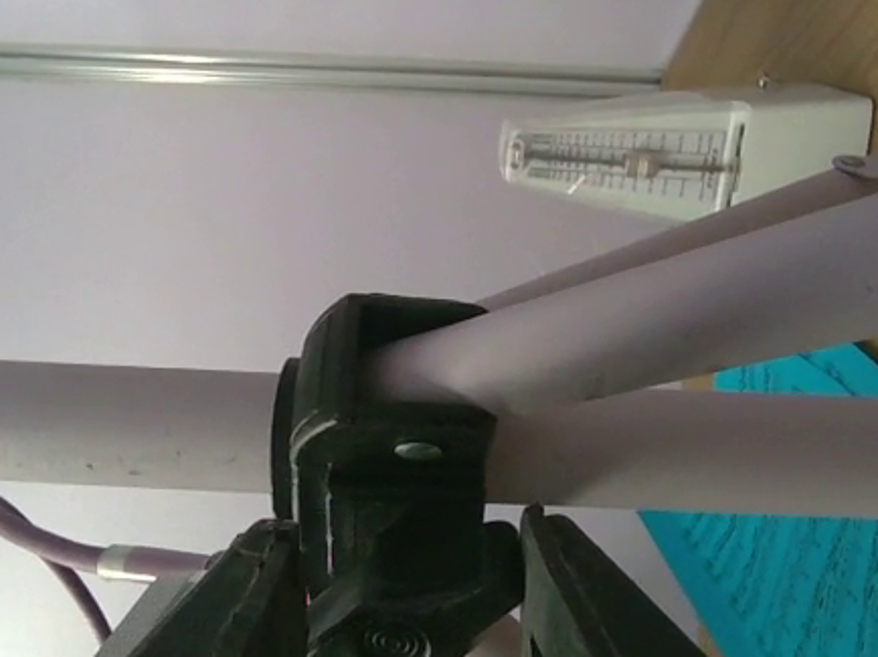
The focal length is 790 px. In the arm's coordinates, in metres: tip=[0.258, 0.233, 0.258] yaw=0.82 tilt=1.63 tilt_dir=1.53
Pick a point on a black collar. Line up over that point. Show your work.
Black collar: pixel (377, 411)
Going straight down, the gripper lands at: (465, 566)
Error right in the picture ≈ 0.018 m (measured parallel to the ground, though from here the point appears left of the landing spot)
Error up in the picture ≈ -0.004 m
Picture right, in the arm's axes = (cos(yaw), sin(yaw)) = (cos(0.82), sin(0.82)) = (0.682, 0.731)
Picture up, in the arm's axes = (-sin(yaw), cos(yaw)) = (-0.731, 0.682)
Move = error right × picture right + error up × picture up = 0.018 × (0.682, 0.731) + (-0.004) × (-0.731, 0.682) = (0.015, 0.010) m
Target = tip + move = (0.258, 0.233) + (0.015, 0.010) = (0.273, 0.243) m
Distance to move = √(0.015² + 0.010²) = 0.018 m
Lined up already (within 0.02 m)? 0.018 < 0.02, so yes
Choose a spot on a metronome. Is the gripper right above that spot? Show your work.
Metronome: pixel (650, 156)
Going straight down, the gripper lands at: (465, 566)
Error right in the picture ≈ 0.256 m
Error up in the picture ≈ 0.298 m
Picture right, in the arm's axes = (cos(yaw), sin(yaw)) = (cos(0.82), sin(0.82)) = (0.682, 0.731)
Picture up, in the arm's axes = (-sin(yaw), cos(yaw)) = (-0.731, 0.682)
Move = error right × picture right + error up × picture up = 0.256 × (0.682, 0.731) + 0.298 × (-0.731, 0.682) = (-0.043, 0.390) m
Target = tip + move = (0.258, 0.233) + (-0.043, 0.390) = (0.215, 0.623) m
Distance to move = √((-0.043)² + 0.390²) = 0.392 m
Lined up (within 0.02 m)? 0.392 ≥ 0.02, so no
